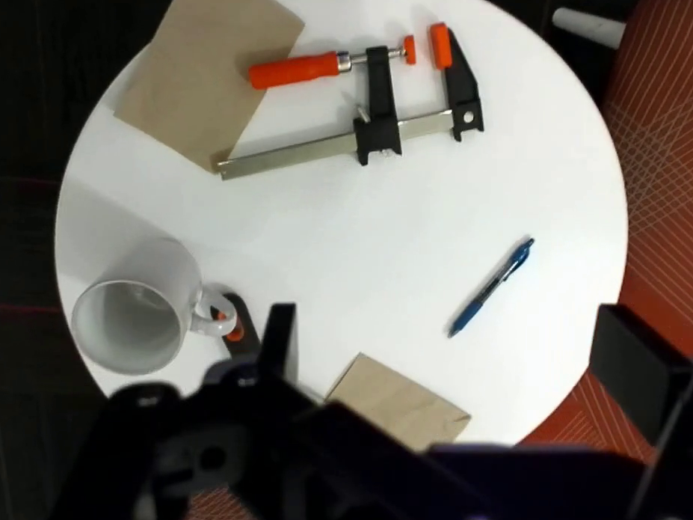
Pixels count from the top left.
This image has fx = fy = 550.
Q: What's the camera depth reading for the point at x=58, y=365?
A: The point at x=58, y=365 sits about 1410 mm away.
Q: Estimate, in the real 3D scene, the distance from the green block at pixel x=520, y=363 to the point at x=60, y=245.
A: This photo doesn't show any green block.
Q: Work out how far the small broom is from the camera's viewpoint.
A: I'd need a view that shows the small broom, and this one doesn't.
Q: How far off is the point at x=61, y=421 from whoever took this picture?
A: I'd say 1477 mm.
